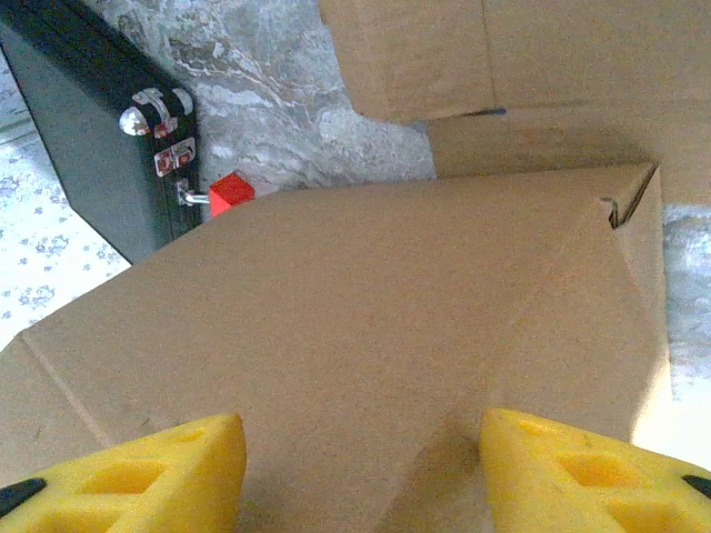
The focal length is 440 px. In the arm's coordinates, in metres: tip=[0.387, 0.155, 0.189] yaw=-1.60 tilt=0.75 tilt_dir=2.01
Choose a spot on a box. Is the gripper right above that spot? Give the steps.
Box: at (598, 82)
Spot straight below the gripper: (361, 431)
Offset right in the picture: about -0.010 m (measured parallel to the ground, though from here the point appears right of the landing spot)
Offset up in the picture: about 0.025 m
Picture right, in the arm's axes = (cos(yaw), sin(yaw)) = (cos(-1.60), sin(-1.60)) = (-0.029, -1.000)
Picture up, in the arm's axes = (-sin(yaw), cos(yaw)) = (1.000, -0.029)
Move = offset right * picture right + offset up * picture up = -0.010 * (-0.029, -1.000) + 0.025 * (1.000, -0.029) = (0.025, 0.009) m
New position = tip + move = (0.387, 0.155) + (0.025, 0.009) = (0.412, 0.164) m
Length of the move = sqrt(0.025^2 + 0.009^2) = 0.027 m
Lined up (within 0.02 m)? 0.027 >= 0.02, so no
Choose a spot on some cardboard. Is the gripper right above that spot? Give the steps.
Cardboard: at (357, 319)
Spot straight below the gripper: (361, 431)
Offset right in the picture: about -0.030 m
Offset up in the picture: about -0.015 m (measured parallel to the ground, though from here the point appears above the landing spot)
Picture right, in the arm's axes = (cos(yaw), sin(yaw)) = (cos(-1.60), sin(-1.60)) = (-0.029, -1.000)
Picture up, in the arm's axes = (-sin(yaw), cos(yaw)) = (1.000, -0.029)
Move = offset right * picture right + offset up * picture up = -0.030 * (-0.029, -1.000) + (-0.015) * (1.000, -0.029) = (-0.014, 0.030) m
New position = tip + move = (0.387, 0.155) + (-0.014, 0.030) = (0.373, 0.185) m
Length of the move = sqrt((-0.014)^2 + 0.030^2) = 0.033 m
Lined up (within 0.02 m)? 0.033 >= 0.02, so no
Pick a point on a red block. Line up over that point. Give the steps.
Red block: at (230, 191)
Spot straight below the gripper: (361, 431)
Offset right in the picture: about -0.273 m
Offset up in the picture: about -0.125 m (measured parallel to the ground, though from here the point appears above the landing spot)
Picture right, in the arm's axes = (cos(yaw), sin(yaw)) = (cos(-1.60), sin(-1.60)) = (-0.029, -1.000)
Picture up, in the arm's axes = (-sin(yaw), cos(yaw)) = (1.000, -0.029)
Move = offset right * picture right + offset up * picture up = -0.273 * (-0.029, -1.000) + (-0.125) * (1.000, -0.029) = (-0.117, 0.277) m
New position = tip + move = (0.387, 0.155) + (-0.117, 0.277) = (0.270, 0.432) m
Length of the move = sqrt((-0.117)^2 + 0.277^2) = 0.301 m
Lined up before the move (within 0.02 m)? 0.301 >= 0.02, so no
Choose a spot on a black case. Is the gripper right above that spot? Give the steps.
Black case: at (80, 74)
Spot straight below the gripper: (361, 431)
Offset right in the picture: about -0.370 m
Offset up in the picture: about -0.028 m (measured parallel to the ground, though from here the point appears above the landing spot)
Picture right, in the arm's axes = (cos(yaw), sin(yaw)) = (cos(-1.60), sin(-1.60)) = (-0.029, -1.000)
Picture up, in the arm's axes = (-sin(yaw), cos(yaw)) = (1.000, -0.029)
Move = offset right * picture right + offset up * picture up = -0.370 * (-0.029, -1.000) + (-0.028) * (1.000, -0.029) = (-0.017, 0.371) m
New position = tip + move = (0.387, 0.155) + (-0.017, 0.371) = (0.370, 0.526) m
Length of the move = sqrt((-0.017)^2 + 0.371^2) = 0.371 m
Lined up (within 0.02 m)? 0.371 >= 0.02, so no
